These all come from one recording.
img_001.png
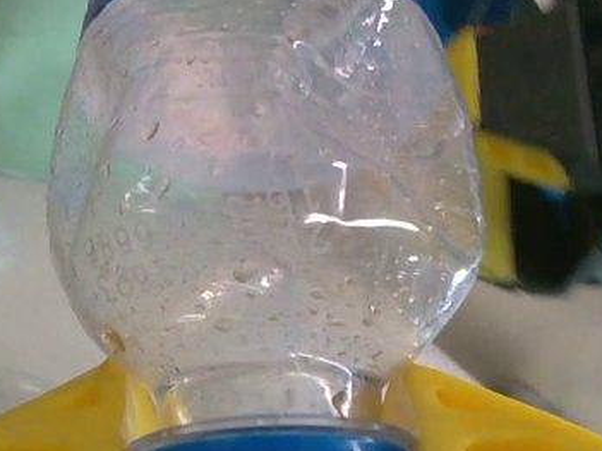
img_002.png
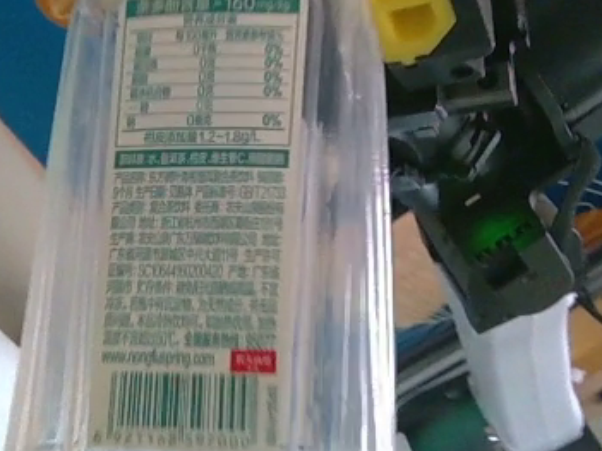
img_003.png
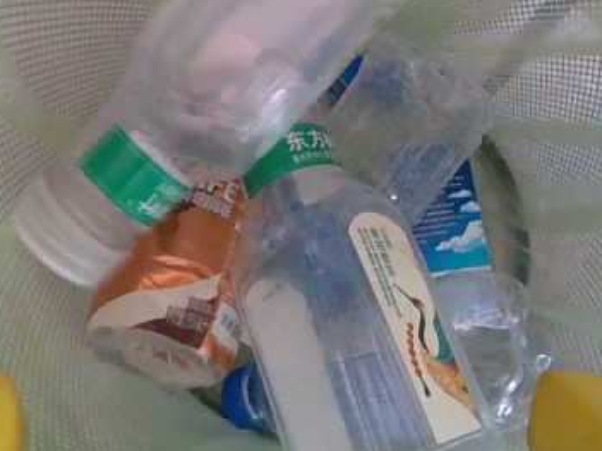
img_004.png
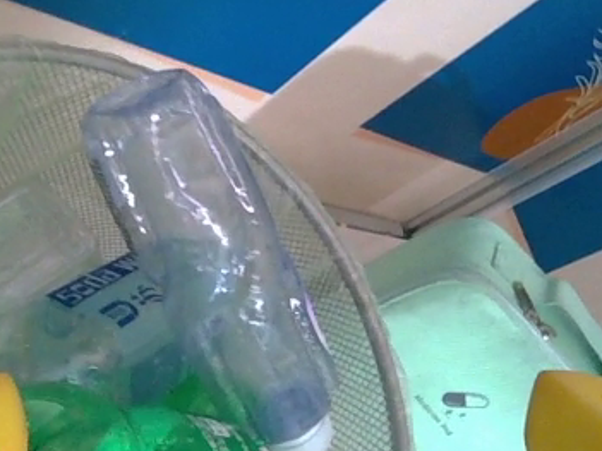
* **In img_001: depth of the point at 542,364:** 77.6cm
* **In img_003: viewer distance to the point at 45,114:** 22.8cm
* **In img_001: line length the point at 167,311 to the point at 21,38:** 48.0cm
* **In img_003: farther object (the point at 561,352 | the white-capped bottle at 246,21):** the point at 561,352
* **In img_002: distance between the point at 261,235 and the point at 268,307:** 1.0cm
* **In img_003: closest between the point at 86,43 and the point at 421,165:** the point at 86,43
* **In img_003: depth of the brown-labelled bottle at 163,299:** 22.4cm
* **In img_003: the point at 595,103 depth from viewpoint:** 27.1cm
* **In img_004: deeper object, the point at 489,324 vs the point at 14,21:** the point at 489,324
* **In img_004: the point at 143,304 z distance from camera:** 28.7cm
